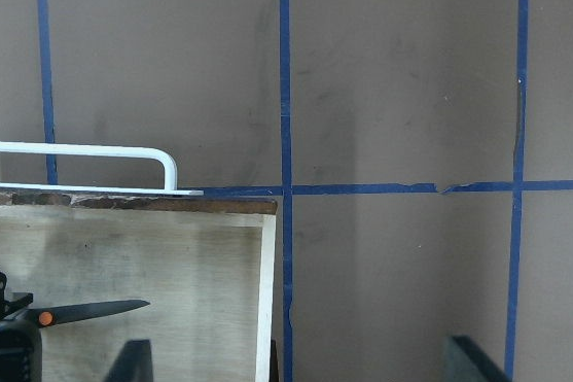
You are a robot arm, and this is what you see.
<question>Project the fingertip-to-blade at (44, 316) vector onto the approach axis: how long is it?</question>
<answer>194 millimeters.</answer>
<question>What's the lateral misalignment of the blade at (44, 316) relative to the jaws?</question>
<answer>Left 174 millimeters.</answer>
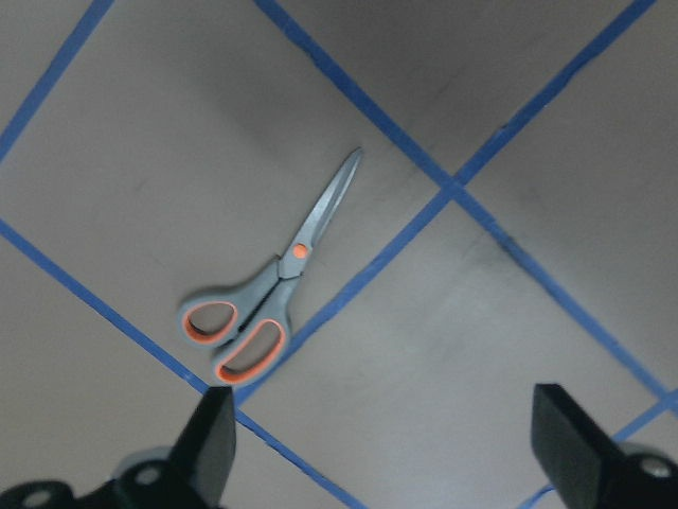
<question>Project the fingertip-to-handle at (271, 315) vector onto the approach axis: how long is it?</question>
<answer>176 millimeters.</answer>
<question>What's the lateral misalignment of the scissors relative to the jaws?</question>
<answer>Left 82 millimeters.</answer>
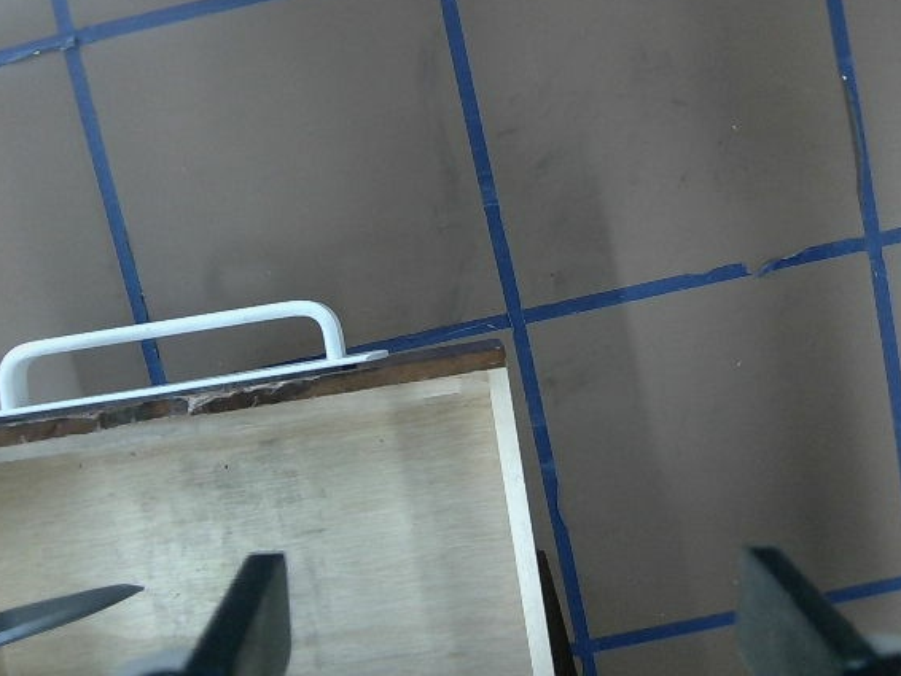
<question>Project the fingertip-to-handle vector onto the approach axis: how long is it?</question>
<answer>181 millimeters.</answer>
<question>What's the lateral misalignment of the handle relative to the jaws?</question>
<answer>Left 216 millimeters.</answer>
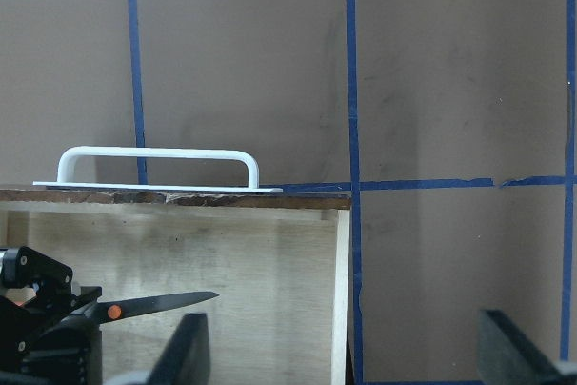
<question>Project the fingertip-to-blade at (110, 311) vector onto the approach axis: how long is it?</question>
<answer>159 millimeters.</answer>
<question>What's the lateral misalignment of the handle relative to the jaws?</question>
<answer>Left 200 millimeters.</answer>
